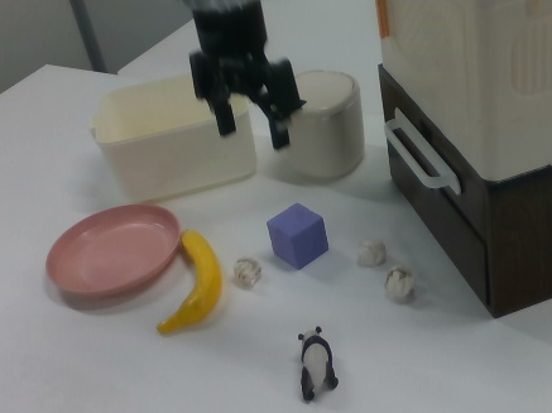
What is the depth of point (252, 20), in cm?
81.3
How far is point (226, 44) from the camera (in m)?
0.811
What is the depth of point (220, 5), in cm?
80.1
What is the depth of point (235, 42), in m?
0.810
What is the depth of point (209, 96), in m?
0.909
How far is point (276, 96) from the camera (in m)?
0.820
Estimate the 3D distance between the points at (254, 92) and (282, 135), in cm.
5.7
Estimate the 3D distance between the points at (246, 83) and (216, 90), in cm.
5.7
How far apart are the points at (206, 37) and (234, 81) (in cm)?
6.5
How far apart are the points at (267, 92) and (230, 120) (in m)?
0.097
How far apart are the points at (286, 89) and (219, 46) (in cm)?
8.4
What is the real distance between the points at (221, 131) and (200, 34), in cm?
13.8
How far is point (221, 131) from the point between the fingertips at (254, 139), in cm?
4.6
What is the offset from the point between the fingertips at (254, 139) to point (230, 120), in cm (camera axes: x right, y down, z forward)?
-3.2, -2.3, 2.4
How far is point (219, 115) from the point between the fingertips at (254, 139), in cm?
5.2
